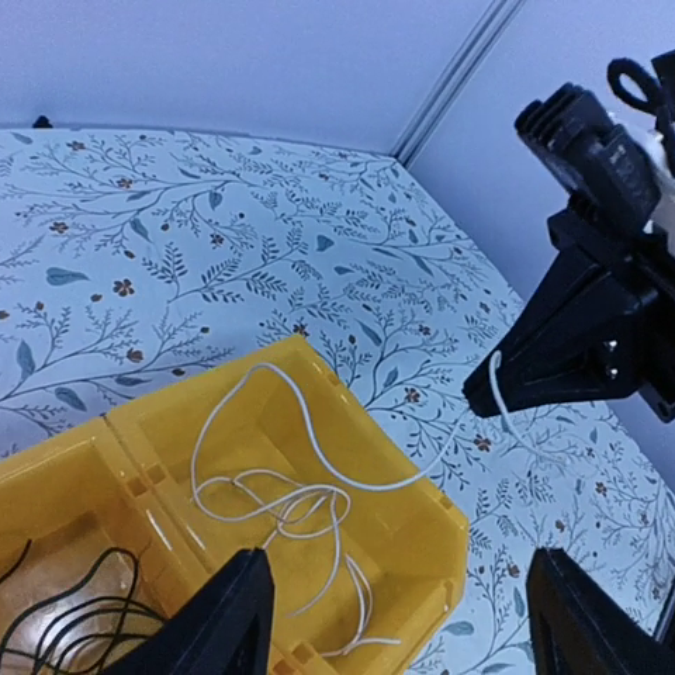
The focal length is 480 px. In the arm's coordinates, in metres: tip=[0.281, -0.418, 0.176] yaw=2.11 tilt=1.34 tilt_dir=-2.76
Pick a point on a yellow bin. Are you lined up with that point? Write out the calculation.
Yellow bin: at (405, 535)
Going straight down, the gripper lands at: (216, 653)
Offset right in the picture ≈ 0.082 m
Offset up in the picture ≈ 0.077 m
Picture right, in the arm's axes = (cos(yaw), sin(yaw)) = (cos(2.11), sin(2.11)) = (-0.513, 0.858)
Picture up, in the arm's axes = (-sin(yaw), cos(yaw)) = (-0.858, -0.513)
Move = offset right × picture right + offset up × picture up = 0.082 × (-0.513, 0.858) + 0.077 × (-0.858, -0.513) = (-0.108, 0.031) m
New position = tip + move = (0.281, -0.418) + (-0.108, 0.031) = (0.173, -0.387) m
Length of the move = √((-0.108)² + 0.031²) = 0.112 m
Lined up (within 0.02 m)? 0.112 ≥ 0.02, so no
